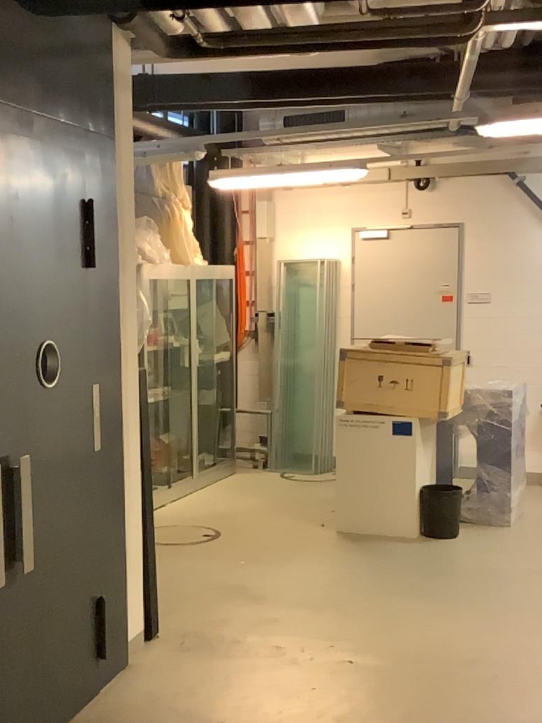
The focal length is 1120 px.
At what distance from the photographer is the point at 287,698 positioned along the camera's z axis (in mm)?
4892

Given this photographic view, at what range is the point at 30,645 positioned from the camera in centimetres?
436

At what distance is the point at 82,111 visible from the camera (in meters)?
2.29

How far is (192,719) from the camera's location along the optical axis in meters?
4.66

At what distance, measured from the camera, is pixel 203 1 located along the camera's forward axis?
3.56m
